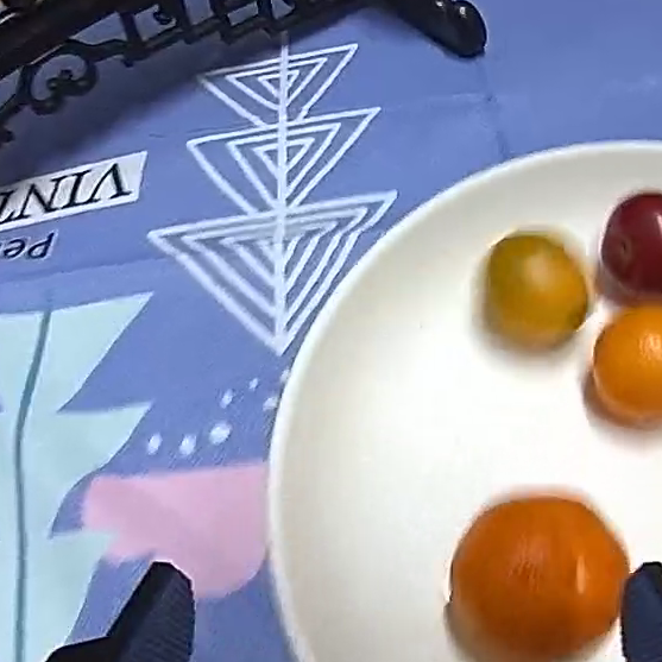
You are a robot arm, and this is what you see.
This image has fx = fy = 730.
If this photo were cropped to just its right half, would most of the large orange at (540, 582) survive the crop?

Yes.

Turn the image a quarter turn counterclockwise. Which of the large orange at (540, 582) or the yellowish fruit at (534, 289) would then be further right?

The large orange.

